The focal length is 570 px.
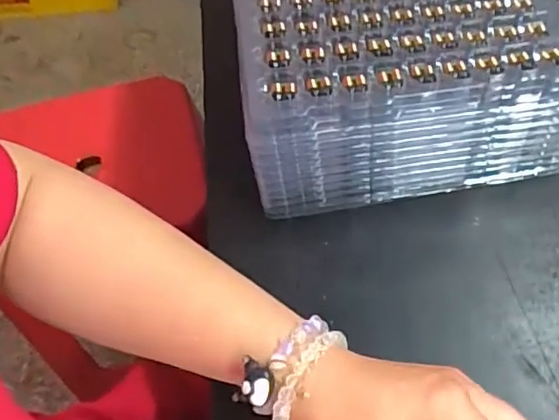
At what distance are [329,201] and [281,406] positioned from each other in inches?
7.53

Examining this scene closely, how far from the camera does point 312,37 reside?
1.316 feet

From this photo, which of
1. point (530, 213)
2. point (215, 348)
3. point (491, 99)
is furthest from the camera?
point (530, 213)

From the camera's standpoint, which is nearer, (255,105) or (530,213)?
(255,105)

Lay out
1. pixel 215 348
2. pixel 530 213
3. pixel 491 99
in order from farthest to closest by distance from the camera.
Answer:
1. pixel 530 213
2. pixel 491 99
3. pixel 215 348

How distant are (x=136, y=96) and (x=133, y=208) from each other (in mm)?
562

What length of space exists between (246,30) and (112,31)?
1527 millimetres

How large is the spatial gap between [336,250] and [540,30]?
0.220 meters

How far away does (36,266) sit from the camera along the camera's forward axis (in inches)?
12.20

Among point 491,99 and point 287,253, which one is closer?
point 491,99

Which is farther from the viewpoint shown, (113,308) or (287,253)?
(287,253)

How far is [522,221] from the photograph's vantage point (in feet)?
1.321

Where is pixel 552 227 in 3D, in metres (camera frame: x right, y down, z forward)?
(0.206, 0.013, 0.396)

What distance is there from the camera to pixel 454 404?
0.238 m

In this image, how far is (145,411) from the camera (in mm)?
476

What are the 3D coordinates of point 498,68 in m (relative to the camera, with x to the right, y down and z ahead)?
(0.150, -0.097, 0.363)

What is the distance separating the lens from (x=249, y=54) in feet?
1.291

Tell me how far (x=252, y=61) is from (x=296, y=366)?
214 mm

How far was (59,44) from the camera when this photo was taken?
1.828 metres

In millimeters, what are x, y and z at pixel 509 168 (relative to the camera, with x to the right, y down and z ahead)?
(179, -33, 413)

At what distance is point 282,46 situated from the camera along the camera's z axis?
0.399 m

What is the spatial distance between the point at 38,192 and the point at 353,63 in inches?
7.99

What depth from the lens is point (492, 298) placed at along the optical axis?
0.375 metres
